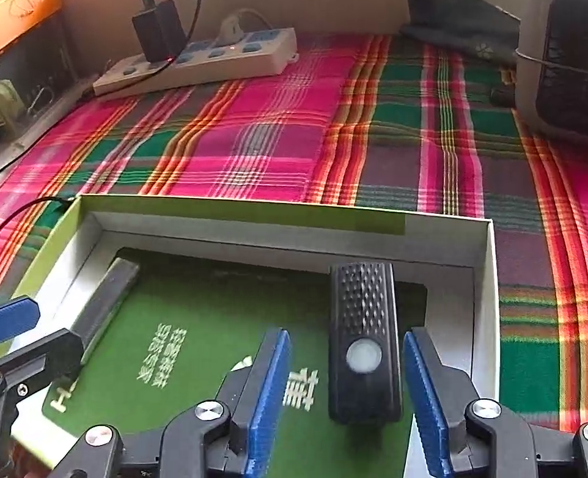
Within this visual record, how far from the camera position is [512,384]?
13.0 cm

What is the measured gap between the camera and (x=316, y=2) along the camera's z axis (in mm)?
373

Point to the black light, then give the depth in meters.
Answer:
(363, 354), 0.131 meters

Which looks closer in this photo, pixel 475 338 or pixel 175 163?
pixel 475 338

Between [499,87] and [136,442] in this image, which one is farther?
[499,87]

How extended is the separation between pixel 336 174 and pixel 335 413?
0.151 meters

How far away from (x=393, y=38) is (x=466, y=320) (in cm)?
33.8

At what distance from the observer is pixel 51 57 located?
46.0 cm

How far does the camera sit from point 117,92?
40.2cm

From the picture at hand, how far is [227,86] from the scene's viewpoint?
34.9cm

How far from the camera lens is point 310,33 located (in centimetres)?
40.5

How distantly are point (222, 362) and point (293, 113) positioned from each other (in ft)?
0.654

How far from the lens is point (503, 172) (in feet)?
0.687

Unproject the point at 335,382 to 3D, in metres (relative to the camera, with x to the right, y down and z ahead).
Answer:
(0.014, 0.051, 0.127)

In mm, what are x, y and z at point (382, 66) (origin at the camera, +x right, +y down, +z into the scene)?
(81, -165, 325)

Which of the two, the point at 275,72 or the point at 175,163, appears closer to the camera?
the point at 175,163

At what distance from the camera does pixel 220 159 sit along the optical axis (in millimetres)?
265

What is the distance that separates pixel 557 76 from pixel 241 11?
0.336 meters
